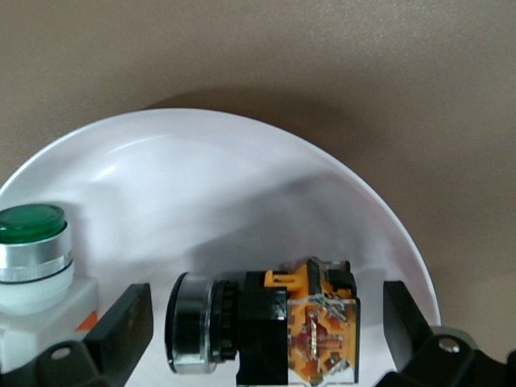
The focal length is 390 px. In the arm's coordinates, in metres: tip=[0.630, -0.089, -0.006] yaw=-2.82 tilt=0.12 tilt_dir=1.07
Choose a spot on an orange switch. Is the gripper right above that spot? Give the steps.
Orange switch: pixel (271, 327)
Going straight down, the gripper lands at: (267, 289)
Gap right in the picture ≈ 0.006 m
Gap up in the picture ≈ 0.002 m
Picture right, in the arm's axes = (cos(yaw), sin(yaw)) = (cos(-2.82), sin(-2.82)) = (-0.949, -0.316)
Picture up, in the arm's axes = (-sin(yaw), cos(yaw)) = (0.316, -0.949)
Move = gap right × picture right + gap up × picture up = 0.006 × (-0.949, -0.316) + 0.002 × (0.316, -0.949) = (-0.005, -0.004) m
New position = tip + move = (0.630, -0.089) + (-0.005, -0.004) = (0.625, -0.093) m
Distance to move = √((-0.005)² + (-0.004)²) = 0.006 m
Lined up (within 0.02 m)? 0.006 < 0.02, so yes
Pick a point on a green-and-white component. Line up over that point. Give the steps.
Green-and-white component: pixel (27, 251)
Going straight down, the gripper lands at: (267, 289)
Gap right in the picture ≈ -0.079 m
Gap up in the picture ≈ 0.028 m
Picture right, in the arm's axes = (cos(yaw), sin(yaw)) = (cos(-2.82), sin(-2.82)) = (-0.949, -0.316)
Picture up, in the arm's axes = (-sin(yaw), cos(yaw)) = (0.316, -0.949)
Move = gap right × picture right + gap up × picture up = -0.079 × (-0.949, -0.316) + 0.028 × (0.316, -0.949) = (0.084, -0.002) m
New position = tip + move = (0.630, -0.089) + (0.084, -0.002) = (0.714, -0.091) m
Distance to move = √(0.084² + (-0.002)²) = 0.084 m
Lined up before the move (within 0.02 m)? 0.084 ≥ 0.02, so no
